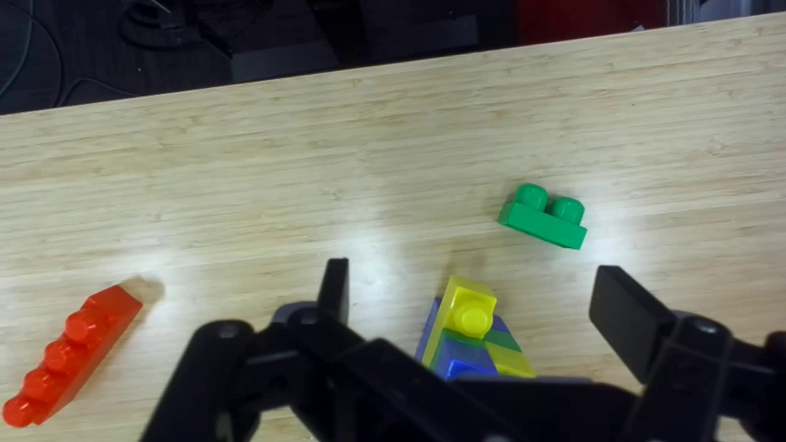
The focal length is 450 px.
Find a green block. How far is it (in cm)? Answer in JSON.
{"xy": [543, 223], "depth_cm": 37.5}
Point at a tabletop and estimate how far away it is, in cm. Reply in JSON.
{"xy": [246, 185], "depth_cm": 40.8}
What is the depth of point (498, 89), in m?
0.390
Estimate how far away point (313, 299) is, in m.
0.432
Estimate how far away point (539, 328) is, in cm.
42.1
